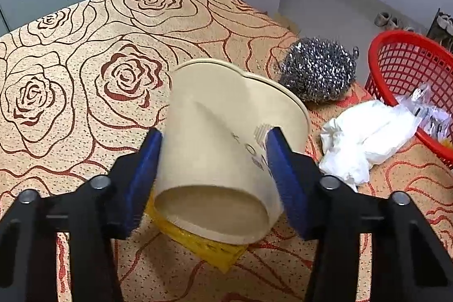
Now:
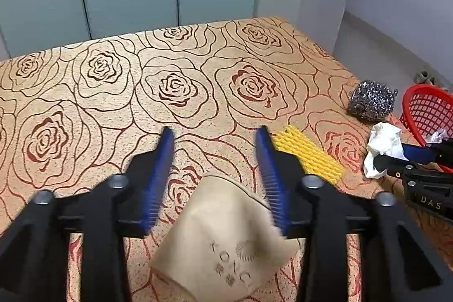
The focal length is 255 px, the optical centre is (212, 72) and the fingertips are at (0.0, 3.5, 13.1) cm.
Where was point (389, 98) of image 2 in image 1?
[346, 65]
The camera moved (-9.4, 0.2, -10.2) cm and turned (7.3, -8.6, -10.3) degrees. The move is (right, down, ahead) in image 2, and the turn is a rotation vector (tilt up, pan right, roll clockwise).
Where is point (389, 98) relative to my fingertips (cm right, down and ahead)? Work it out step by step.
In image 1: (346, 65)
Lens distortion: too large to triangulate
Depth by eye: about 25.1 cm
Right of the camera: about 21.3 cm
Down from the camera: about 3.2 cm
From the fingertips = (right, down, depth) - fingertips = (21.3, 3.2, 25.1) - (0.0, 3.5, 13.1) = (21.3, -0.3, 12.0) cm
Is that point where the fingertips would close? no
